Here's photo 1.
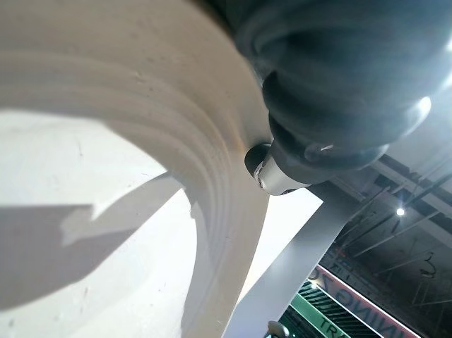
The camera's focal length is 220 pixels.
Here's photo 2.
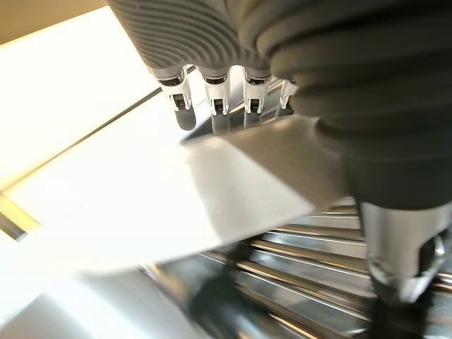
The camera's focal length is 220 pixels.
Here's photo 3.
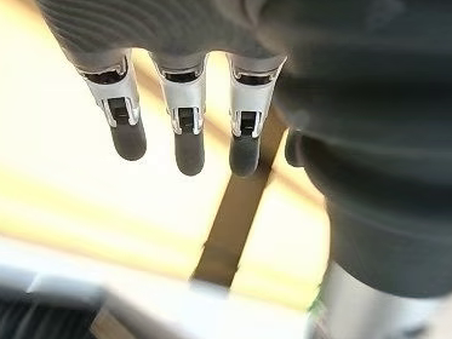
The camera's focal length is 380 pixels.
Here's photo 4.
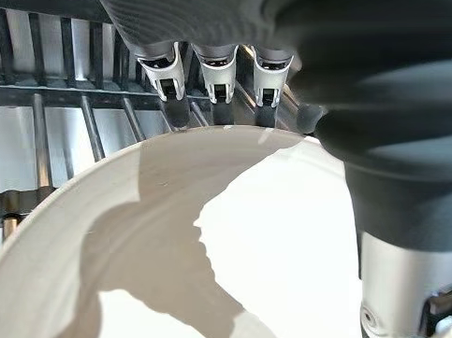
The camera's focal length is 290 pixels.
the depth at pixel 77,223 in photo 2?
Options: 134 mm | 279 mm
134 mm

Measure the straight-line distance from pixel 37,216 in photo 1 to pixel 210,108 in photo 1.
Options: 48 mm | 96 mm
96 mm

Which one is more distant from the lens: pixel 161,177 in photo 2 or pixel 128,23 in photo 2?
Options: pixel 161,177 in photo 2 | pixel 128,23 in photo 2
pixel 161,177 in photo 2

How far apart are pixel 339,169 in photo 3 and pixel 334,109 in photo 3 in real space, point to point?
18 mm

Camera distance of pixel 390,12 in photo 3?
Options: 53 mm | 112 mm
53 mm

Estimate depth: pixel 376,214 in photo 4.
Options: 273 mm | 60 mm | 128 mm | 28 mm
60 mm

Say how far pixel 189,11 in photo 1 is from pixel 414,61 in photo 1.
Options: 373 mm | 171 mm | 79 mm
79 mm

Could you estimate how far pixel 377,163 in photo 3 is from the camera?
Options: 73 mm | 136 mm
73 mm

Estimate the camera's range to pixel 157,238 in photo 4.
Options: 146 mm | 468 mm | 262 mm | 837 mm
146 mm

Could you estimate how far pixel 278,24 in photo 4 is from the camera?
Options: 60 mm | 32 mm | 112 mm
60 mm

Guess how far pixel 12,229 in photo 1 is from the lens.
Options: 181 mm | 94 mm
94 mm

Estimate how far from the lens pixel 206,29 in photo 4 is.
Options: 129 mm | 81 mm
81 mm

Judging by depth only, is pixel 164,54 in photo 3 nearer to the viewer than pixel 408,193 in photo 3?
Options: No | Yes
No

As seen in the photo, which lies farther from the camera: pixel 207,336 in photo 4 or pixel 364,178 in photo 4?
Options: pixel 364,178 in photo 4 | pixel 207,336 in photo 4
pixel 207,336 in photo 4

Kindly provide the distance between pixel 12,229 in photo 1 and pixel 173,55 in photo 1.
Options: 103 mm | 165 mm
103 mm

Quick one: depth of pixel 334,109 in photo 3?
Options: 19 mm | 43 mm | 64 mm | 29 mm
64 mm

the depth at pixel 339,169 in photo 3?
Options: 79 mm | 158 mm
79 mm

